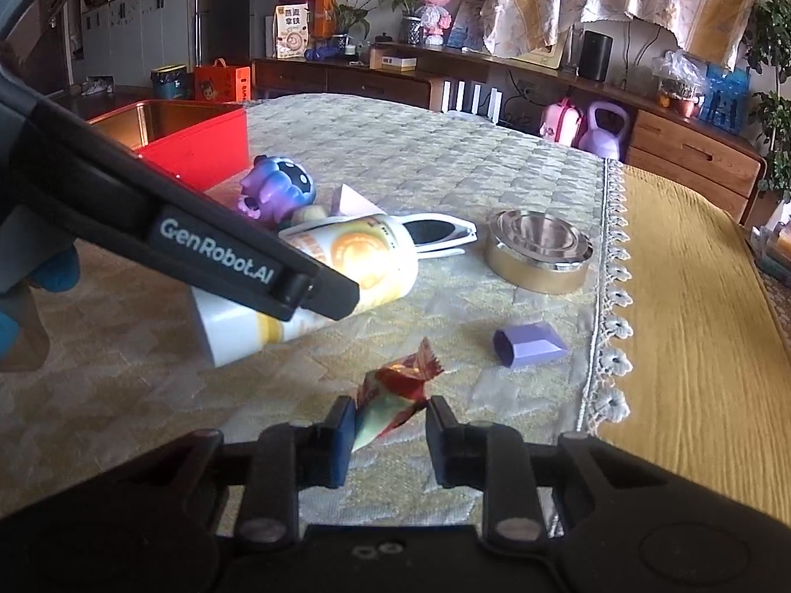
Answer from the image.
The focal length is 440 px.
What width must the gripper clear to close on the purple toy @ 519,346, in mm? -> 21 mm
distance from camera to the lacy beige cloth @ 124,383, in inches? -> 7.2 in
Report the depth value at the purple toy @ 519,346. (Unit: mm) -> 205 mm
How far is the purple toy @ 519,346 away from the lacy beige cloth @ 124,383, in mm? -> 196 mm
